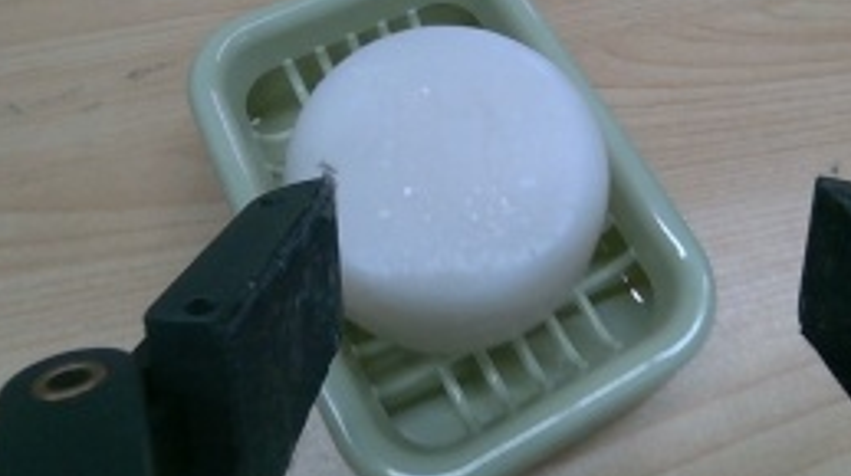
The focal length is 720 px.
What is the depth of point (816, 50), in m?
0.214
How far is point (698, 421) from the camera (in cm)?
16.7
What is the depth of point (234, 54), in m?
0.169
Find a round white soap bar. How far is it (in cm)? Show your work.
Position in the image: (445, 123)
Edges: (390, 38), (523, 331)
Apparent size = √((523 − 390)² + (331 − 38)²) = 322 px
Physical size ≈ 6.5 cm
Depth = focal length × physical size / apparent size = 720 × 6.5 / 322 = 14.5 cm
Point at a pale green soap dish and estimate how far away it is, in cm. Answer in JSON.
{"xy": [445, 421], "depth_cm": 15.3}
